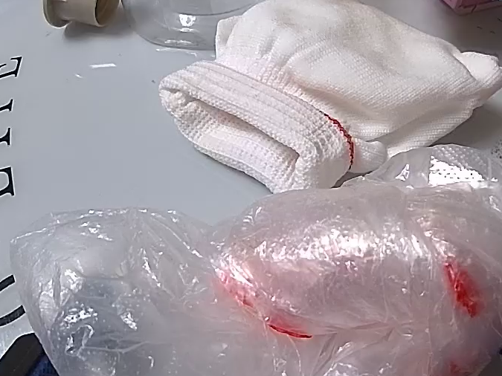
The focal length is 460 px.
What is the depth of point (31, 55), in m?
0.163
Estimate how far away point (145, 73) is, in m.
0.155
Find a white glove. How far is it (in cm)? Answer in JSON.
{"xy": [315, 85], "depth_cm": 12.3}
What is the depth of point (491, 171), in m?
0.093
